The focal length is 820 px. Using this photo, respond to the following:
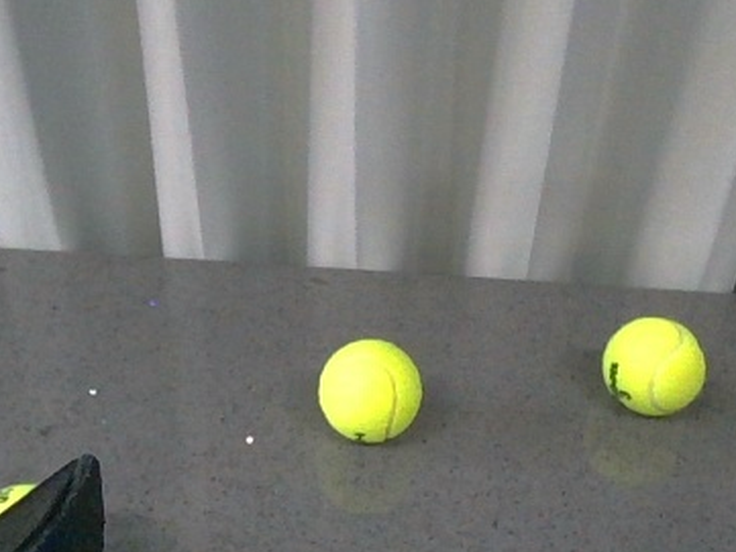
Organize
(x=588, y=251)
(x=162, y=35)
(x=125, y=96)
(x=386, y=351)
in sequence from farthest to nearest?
(x=588, y=251)
(x=125, y=96)
(x=162, y=35)
(x=386, y=351)

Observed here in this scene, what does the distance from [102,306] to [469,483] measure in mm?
346

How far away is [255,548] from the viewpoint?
44.6 centimetres

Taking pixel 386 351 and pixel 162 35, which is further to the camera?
pixel 162 35

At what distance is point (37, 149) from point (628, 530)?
0.559 metres

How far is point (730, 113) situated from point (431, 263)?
27.9 centimetres

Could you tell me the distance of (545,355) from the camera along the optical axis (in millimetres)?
641

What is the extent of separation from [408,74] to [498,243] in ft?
0.564

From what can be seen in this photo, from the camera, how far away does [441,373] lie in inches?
24.07

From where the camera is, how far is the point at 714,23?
0.647 meters

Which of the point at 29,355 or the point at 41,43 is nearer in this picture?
the point at 29,355

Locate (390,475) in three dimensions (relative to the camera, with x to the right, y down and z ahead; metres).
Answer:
(0.014, 0.126, 0.506)

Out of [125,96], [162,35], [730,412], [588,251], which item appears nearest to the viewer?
[730,412]

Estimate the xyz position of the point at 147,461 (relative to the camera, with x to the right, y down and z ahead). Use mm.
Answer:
(-139, 117, 505)

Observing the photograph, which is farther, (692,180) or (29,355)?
(692,180)

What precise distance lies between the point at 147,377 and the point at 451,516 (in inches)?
9.66

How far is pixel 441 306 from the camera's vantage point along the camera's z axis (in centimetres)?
70.2

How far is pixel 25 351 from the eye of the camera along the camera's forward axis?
60.8 centimetres

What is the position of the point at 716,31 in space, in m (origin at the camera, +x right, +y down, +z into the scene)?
(0.272, -0.191, 0.649)

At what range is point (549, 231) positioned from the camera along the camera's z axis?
73.1cm

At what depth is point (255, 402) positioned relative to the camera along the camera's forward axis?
22.21 inches

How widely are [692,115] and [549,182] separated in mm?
126

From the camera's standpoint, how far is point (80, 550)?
91 millimetres
